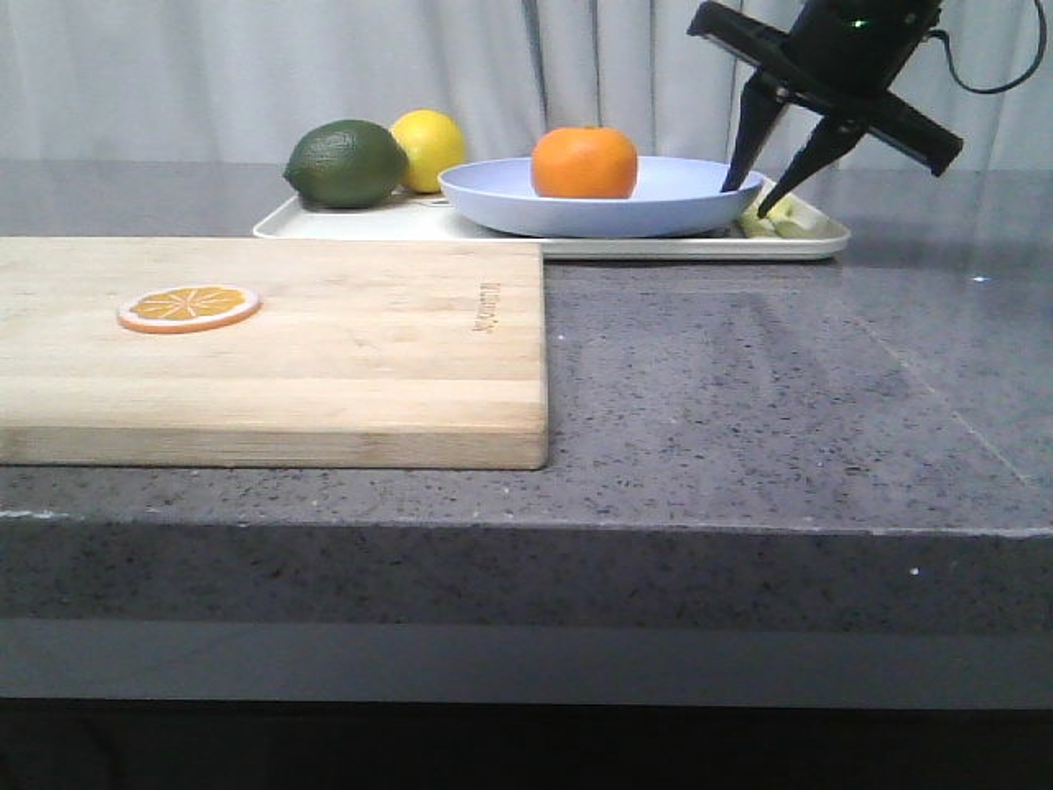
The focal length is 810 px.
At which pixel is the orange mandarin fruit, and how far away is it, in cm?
(566, 162), 53.2 cm
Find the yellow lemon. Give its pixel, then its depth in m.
(433, 144), 0.643 m
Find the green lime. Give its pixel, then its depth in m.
(341, 163), 0.586 m
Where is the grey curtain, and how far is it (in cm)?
(81, 79), 80.3 cm
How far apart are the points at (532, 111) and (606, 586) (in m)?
0.647
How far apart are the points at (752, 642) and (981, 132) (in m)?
0.768
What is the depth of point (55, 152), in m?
0.839
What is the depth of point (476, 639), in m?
0.286
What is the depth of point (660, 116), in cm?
81.3
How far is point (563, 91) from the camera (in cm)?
79.8
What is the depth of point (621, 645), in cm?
28.7
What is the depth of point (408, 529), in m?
0.245
